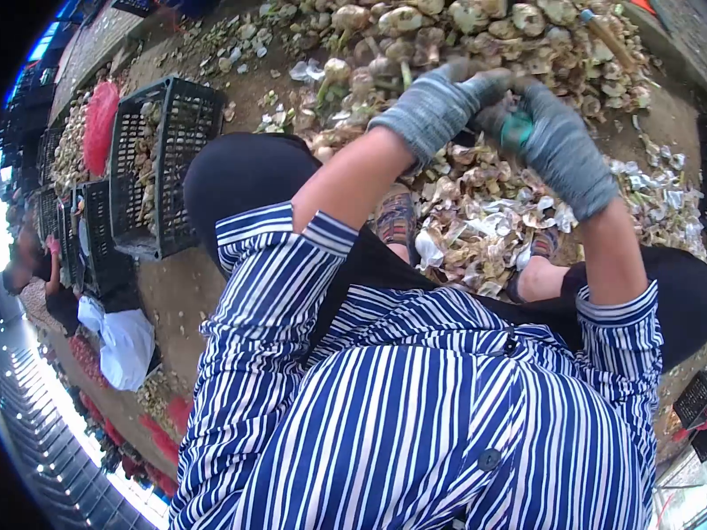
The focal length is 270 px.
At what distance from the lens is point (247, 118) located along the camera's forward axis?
62.1 cm

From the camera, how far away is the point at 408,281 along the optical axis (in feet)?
1.085

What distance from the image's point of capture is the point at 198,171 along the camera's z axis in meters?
0.225

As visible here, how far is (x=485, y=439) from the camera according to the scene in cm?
11.8

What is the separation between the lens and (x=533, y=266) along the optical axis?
45.8 cm

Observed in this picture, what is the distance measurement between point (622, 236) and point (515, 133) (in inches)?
4.69

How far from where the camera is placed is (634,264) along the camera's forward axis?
0.129m

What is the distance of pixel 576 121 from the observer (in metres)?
0.133

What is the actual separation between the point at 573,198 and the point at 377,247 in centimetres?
22.9

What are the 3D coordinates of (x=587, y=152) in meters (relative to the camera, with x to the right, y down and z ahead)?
(0.169, -0.086, 0.132)

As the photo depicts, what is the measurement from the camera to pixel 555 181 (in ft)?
0.507

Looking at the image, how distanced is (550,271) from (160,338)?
1588mm

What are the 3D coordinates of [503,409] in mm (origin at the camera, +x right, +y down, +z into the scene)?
(84, 86, 124)

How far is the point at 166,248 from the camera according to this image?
1.812 feet

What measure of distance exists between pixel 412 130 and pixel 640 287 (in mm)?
238

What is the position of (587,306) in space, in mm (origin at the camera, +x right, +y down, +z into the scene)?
(225, 42, 189)
